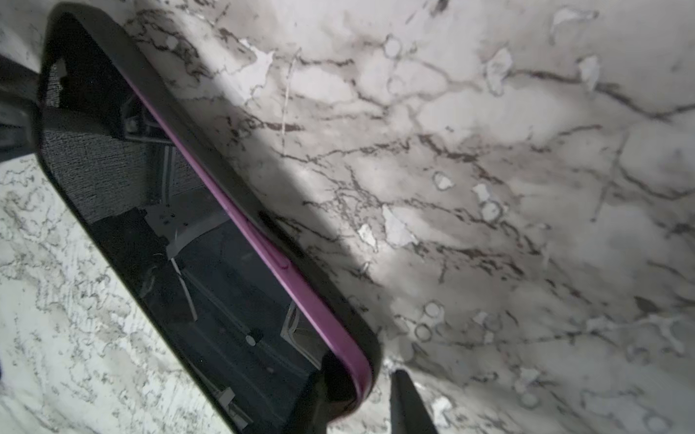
the camera and point (x=554, y=256) less than 3.2 cm apart? no
How far is point (x=129, y=201) from me, looking through this camera (centimeters)? about 12.9 cm
Point (x=318, y=106) — depth (centimeters)? about 9.6 cm
Between point (x=587, y=432) and point (x=130, y=356), which is at greater depth? point (x=130, y=356)
What's the camera depth reading for point (x=674, y=209) (centimeters)? about 6.9 cm
Taking 10 cm as the threshold, is point (x=677, y=90) beyond it from the camera? no
